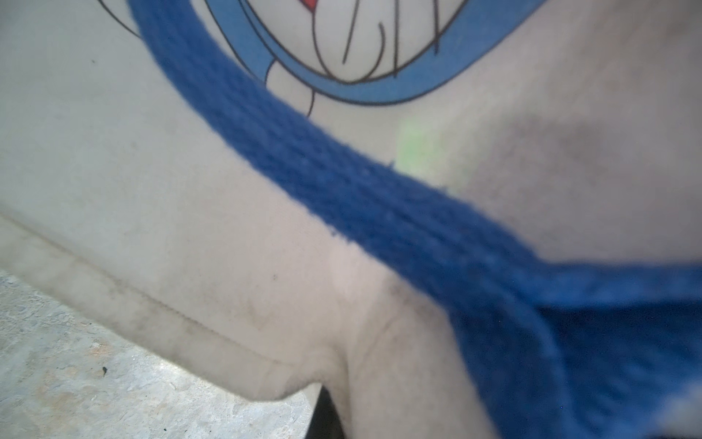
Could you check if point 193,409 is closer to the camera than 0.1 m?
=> No.
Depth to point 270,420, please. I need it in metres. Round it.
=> 0.27 m.
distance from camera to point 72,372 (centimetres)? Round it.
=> 20 cm.
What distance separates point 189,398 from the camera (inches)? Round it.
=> 9 in.
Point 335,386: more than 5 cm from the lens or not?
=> Yes.
